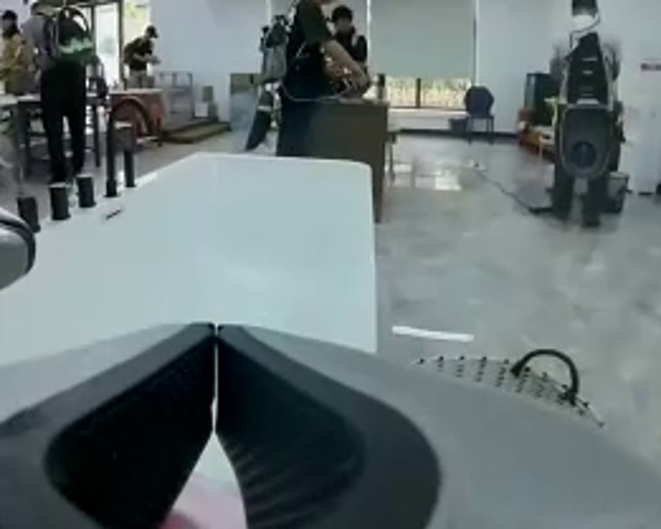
[request] Depth estimate for the spot at (571, 246), please. Answer in feet. Just the number.
[reply] 7.4
[request] what is the distance from camera to the spot at (424, 201) minus the distance to the spot at (56, 229)
Answer in feet. Just the number.
[reply] 7.3
[request] Depth to the spot at (320, 24), please. Answer in feet. Just the number.
[reply] 5.7
